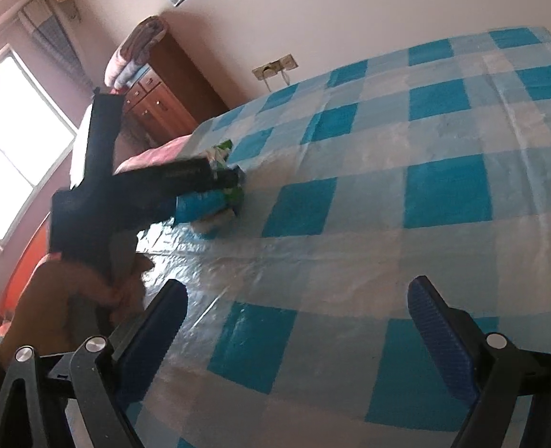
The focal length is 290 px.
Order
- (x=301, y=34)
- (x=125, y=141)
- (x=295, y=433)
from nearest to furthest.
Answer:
1. (x=295, y=433)
2. (x=301, y=34)
3. (x=125, y=141)

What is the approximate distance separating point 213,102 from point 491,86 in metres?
2.166

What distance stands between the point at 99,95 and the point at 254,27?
160.1cm

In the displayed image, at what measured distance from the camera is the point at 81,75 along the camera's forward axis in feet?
6.868

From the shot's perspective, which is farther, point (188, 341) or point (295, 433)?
point (188, 341)

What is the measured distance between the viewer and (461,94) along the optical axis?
20.1cm

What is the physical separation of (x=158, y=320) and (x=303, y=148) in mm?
230

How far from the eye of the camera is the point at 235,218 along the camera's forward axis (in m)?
0.274

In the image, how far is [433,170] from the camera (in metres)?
0.176

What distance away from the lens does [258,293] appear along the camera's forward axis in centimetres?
20.1

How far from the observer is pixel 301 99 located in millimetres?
366

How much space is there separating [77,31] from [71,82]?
555 mm

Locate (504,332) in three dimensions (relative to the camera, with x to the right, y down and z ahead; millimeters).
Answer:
(102, 52, 97)

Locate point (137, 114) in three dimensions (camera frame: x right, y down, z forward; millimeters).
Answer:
(-1289, -971, 2353)

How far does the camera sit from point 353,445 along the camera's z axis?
0.106 m

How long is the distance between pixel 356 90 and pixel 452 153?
0.539 ft

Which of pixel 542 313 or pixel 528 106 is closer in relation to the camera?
pixel 542 313

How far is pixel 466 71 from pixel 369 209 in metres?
0.185

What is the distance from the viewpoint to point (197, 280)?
9.79 inches

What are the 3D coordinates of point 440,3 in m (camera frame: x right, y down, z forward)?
(0.673, -0.910, 0.817)

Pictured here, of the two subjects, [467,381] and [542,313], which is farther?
[542,313]

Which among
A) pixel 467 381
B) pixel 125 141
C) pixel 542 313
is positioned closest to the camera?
pixel 467 381

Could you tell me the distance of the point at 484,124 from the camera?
6.67 inches
